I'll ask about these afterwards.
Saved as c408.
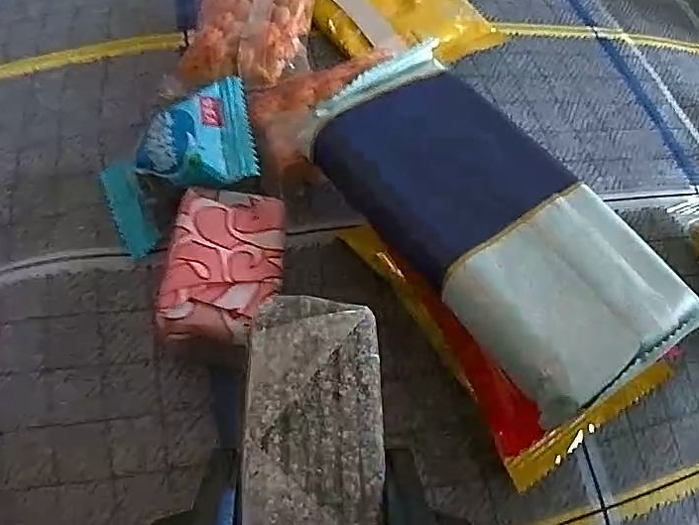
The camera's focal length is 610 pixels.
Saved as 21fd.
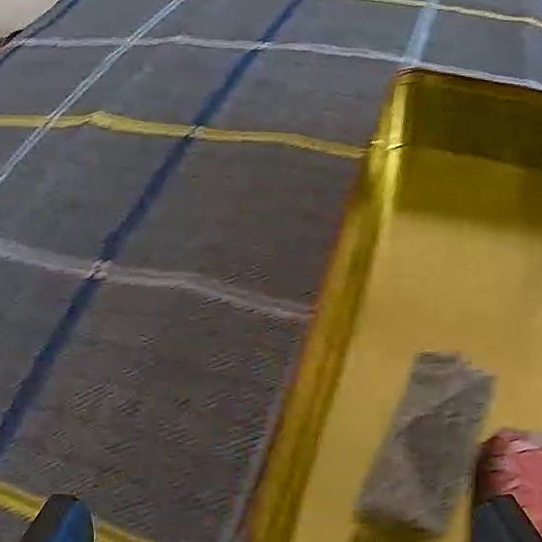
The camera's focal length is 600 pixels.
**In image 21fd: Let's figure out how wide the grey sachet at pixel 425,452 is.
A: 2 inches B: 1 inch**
B

